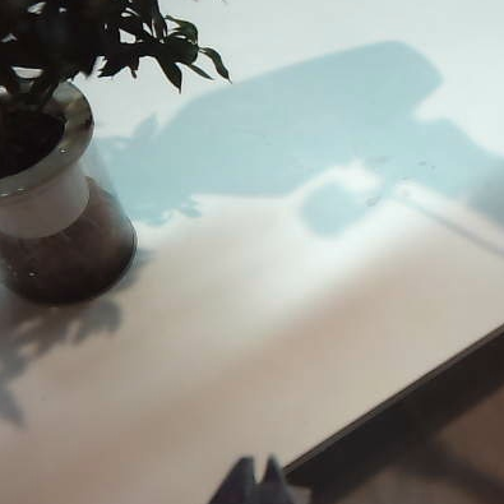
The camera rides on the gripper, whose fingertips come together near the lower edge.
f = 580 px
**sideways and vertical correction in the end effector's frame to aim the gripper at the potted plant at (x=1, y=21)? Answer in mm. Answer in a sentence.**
To center the potted plant at (x=1, y=21) on the tool axis, the gripper moves 148 mm left and 38 mm up.

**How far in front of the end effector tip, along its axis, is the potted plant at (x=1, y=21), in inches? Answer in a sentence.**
Along where the gripper points, the separation between its tips and the potted plant at (x=1, y=21) is 9.5 in.

